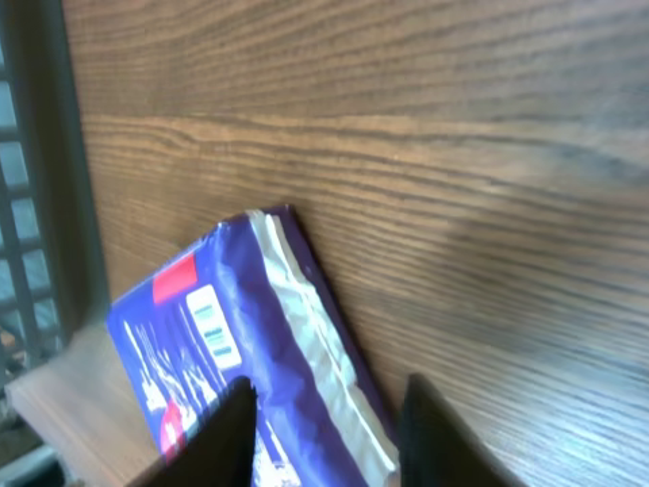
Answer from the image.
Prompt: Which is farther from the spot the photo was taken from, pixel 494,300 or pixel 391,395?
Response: pixel 391,395

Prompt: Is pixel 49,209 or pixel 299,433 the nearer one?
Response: pixel 299,433

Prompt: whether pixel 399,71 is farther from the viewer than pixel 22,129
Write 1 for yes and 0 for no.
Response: 0

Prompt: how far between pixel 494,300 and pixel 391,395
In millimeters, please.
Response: 71

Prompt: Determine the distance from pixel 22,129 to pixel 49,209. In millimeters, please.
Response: 54

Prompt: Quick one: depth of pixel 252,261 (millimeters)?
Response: 172

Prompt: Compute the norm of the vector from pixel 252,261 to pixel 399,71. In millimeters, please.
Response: 91

